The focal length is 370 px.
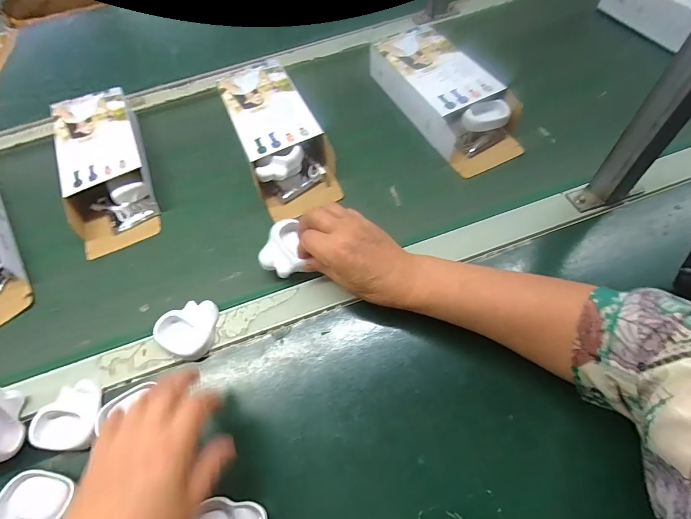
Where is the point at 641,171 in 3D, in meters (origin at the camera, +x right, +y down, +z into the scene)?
(0.295, -0.088, 0.369)

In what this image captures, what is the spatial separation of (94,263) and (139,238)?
5.8 cm

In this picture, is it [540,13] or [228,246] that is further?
[540,13]

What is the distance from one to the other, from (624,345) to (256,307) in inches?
12.86

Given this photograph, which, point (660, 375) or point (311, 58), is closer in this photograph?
point (660, 375)

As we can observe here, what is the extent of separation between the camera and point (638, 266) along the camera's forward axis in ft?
1.22

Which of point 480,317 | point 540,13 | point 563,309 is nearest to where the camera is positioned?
point 563,309

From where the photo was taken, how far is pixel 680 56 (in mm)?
288

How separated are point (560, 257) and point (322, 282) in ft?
1.02

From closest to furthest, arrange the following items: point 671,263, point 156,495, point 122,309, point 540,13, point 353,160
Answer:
1. point 156,495
2. point 671,263
3. point 122,309
4. point 353,160
5. point 540,13

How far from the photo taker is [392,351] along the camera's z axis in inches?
14.37

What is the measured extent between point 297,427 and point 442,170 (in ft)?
1.10

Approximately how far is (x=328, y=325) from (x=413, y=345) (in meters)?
0.09

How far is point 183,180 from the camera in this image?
1.639 feet

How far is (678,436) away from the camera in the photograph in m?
0.22

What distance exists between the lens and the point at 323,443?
334 mm

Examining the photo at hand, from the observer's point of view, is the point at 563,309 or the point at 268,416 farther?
the point at 268,416

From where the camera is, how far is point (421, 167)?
0.47 metres

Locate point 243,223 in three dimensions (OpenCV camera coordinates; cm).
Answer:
(-12.8, -4.5, 46.3)

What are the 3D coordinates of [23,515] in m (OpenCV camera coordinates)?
(-0.270, 0.215, 0.310)

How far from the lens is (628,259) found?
14.88 inches

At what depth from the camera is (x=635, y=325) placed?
265 millimetres

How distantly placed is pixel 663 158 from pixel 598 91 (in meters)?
0.12
